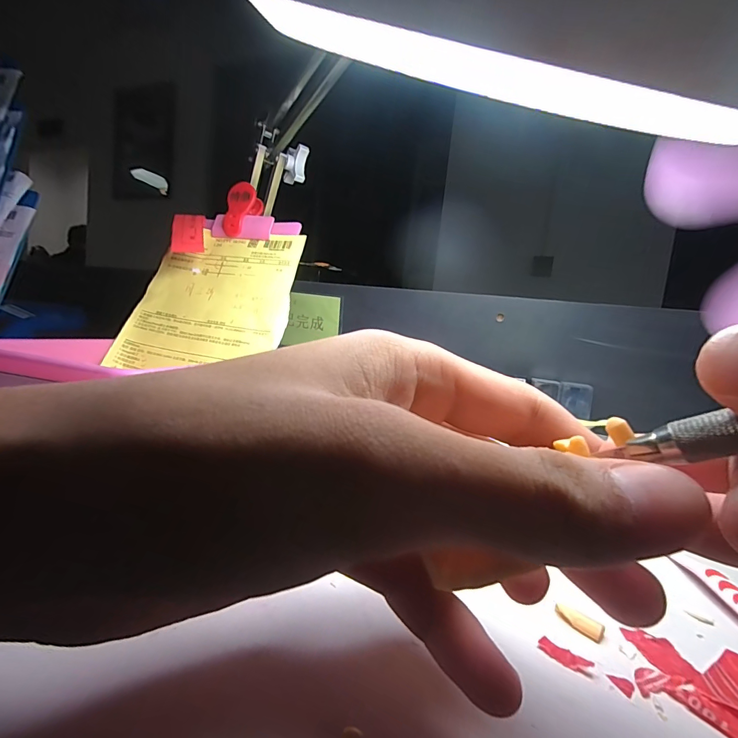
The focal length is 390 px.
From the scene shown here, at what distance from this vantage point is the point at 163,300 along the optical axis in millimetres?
394

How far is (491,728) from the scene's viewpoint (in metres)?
0.10

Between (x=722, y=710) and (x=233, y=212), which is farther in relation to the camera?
(x=233, y=212)

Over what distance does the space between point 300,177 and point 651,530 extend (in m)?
0.48

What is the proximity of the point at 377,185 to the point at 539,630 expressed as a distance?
1.662 feet

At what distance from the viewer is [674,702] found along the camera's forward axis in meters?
0.12

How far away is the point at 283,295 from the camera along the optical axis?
0.38 meters

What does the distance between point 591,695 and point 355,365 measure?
0.12 metres

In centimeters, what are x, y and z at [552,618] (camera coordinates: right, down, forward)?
(6.9, 9.4, 14.8)

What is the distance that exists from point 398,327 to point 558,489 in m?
0.49

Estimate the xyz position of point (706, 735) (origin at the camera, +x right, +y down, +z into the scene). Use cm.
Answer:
(9.4, 10.2, 10.9)

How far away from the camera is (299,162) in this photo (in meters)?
0.46

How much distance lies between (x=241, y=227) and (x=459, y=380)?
374mm

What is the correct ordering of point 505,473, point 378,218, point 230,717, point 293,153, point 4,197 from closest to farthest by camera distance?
1. point 505,473
2. point 230,717
3. point 4,197
4. point 293,153
5. point 378,218

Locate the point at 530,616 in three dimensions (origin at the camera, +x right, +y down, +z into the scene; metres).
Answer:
(0.061, 0.093, 0.147)

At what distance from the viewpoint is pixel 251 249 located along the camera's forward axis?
0.41 metres

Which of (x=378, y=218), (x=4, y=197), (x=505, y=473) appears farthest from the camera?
(x=378, y=218)

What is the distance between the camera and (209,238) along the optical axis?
0.42 metres

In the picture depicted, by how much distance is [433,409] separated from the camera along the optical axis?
105 millimetres

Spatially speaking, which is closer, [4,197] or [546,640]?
[546,640]

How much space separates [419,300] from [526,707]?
469 millimetres

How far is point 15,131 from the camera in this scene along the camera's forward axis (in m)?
0.36
